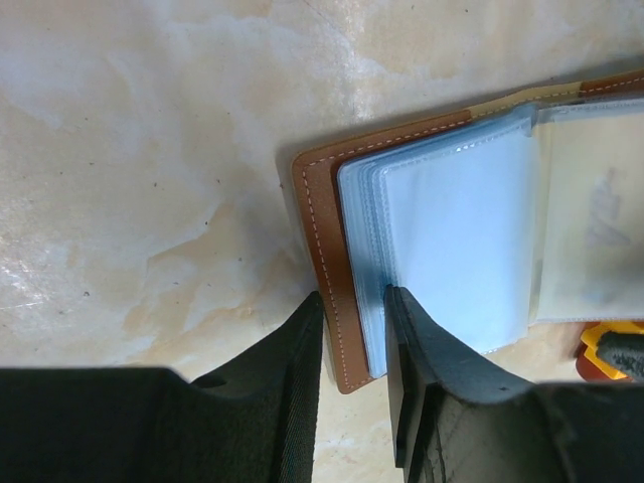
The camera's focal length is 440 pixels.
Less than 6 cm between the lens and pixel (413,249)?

No

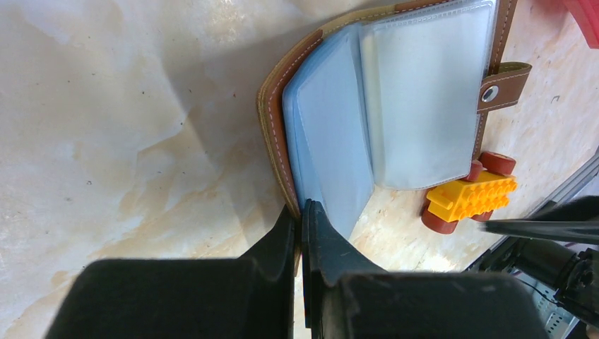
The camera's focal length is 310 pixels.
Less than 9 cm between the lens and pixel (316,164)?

No

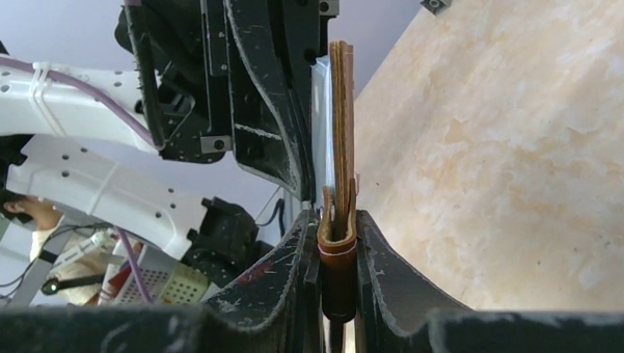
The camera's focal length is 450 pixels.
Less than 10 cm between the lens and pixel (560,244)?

No

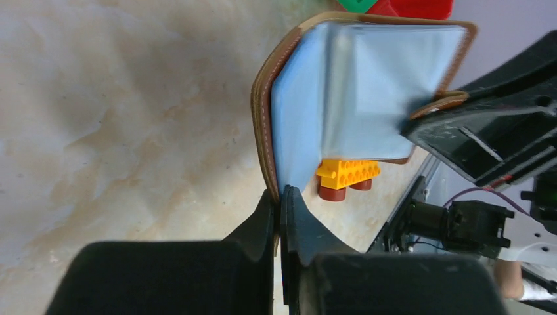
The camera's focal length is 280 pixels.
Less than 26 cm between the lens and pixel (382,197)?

No

